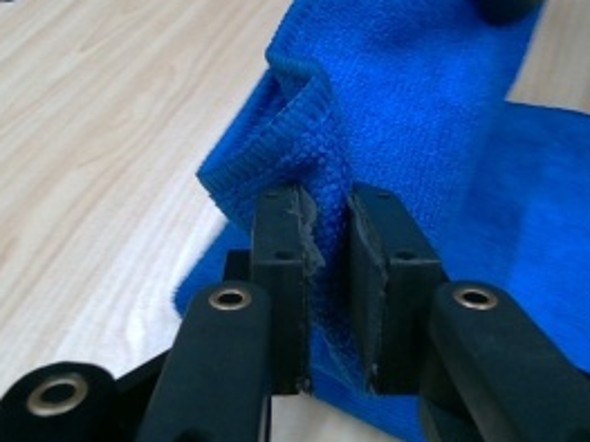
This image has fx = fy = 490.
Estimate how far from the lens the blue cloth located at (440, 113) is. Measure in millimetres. About 143mm
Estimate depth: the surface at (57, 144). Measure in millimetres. About 238mm
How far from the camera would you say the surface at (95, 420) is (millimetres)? About 56mm
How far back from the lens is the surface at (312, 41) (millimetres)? About 135mm
